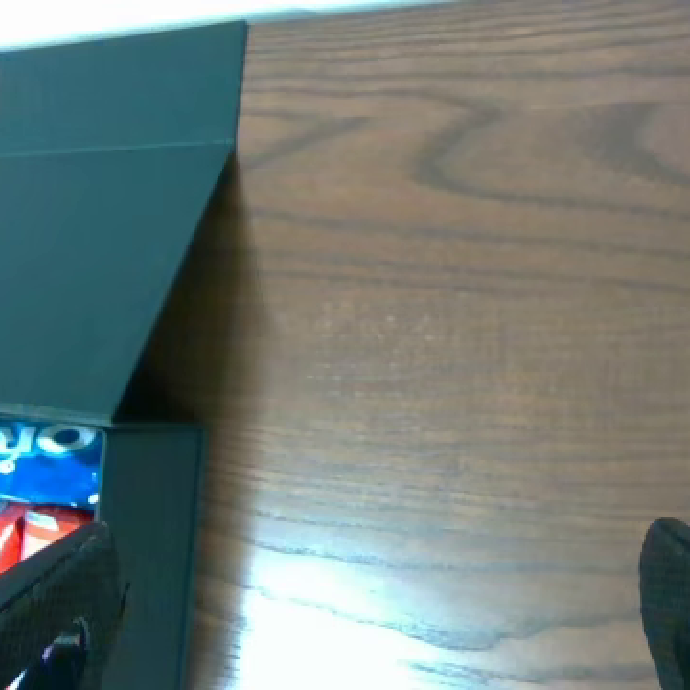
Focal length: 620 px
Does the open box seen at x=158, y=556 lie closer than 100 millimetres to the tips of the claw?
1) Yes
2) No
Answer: 2
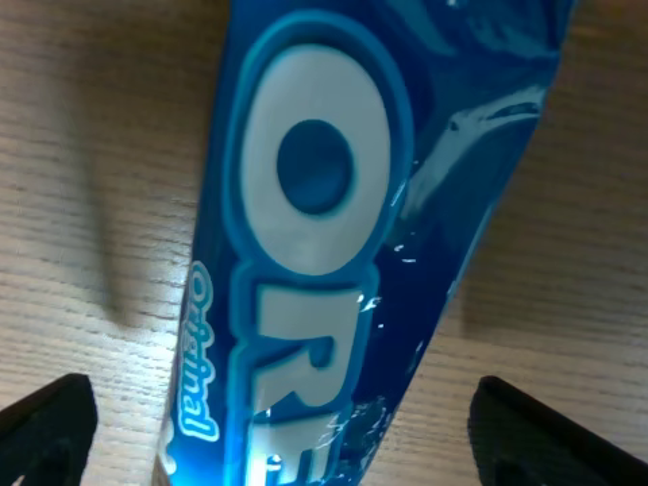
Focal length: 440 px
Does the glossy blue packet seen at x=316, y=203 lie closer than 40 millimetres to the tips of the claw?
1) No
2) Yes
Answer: 1
